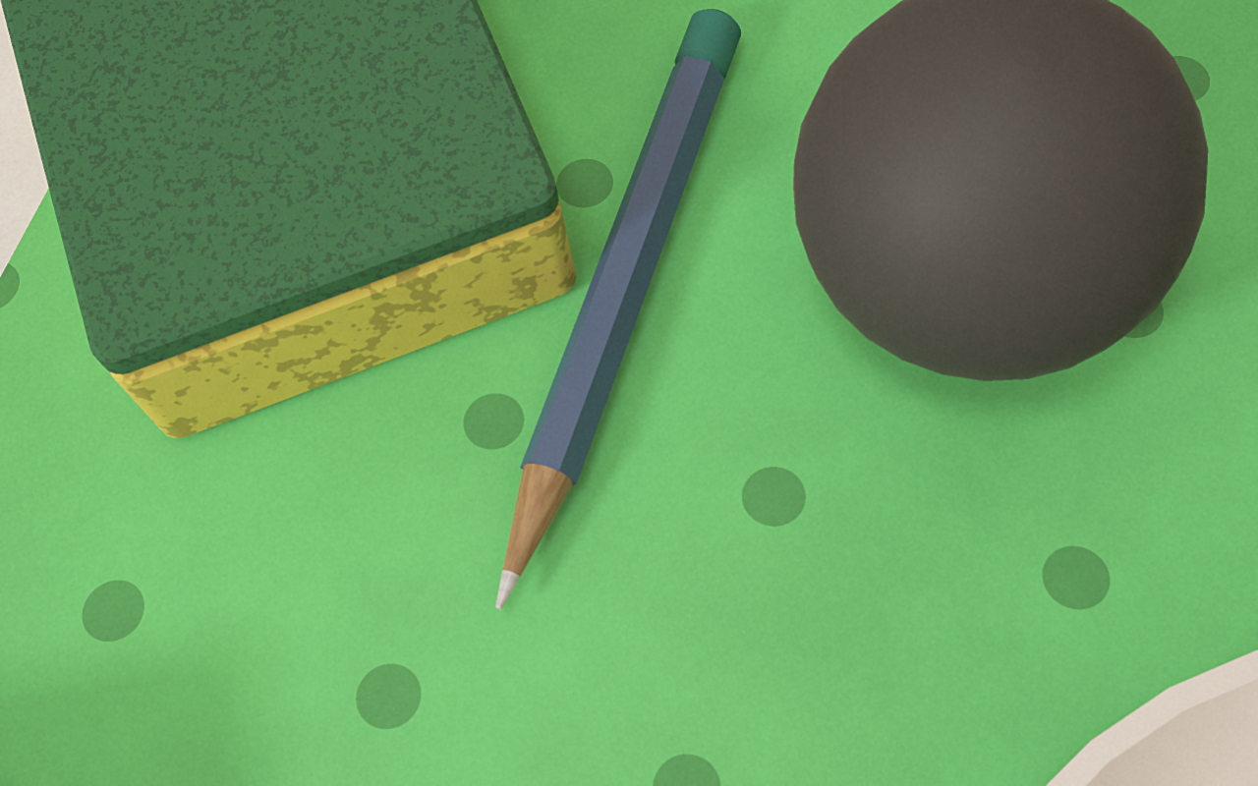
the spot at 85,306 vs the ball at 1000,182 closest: ball at 1000,182
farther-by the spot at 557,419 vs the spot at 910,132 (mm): 35
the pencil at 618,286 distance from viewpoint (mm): 235
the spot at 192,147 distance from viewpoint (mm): 225
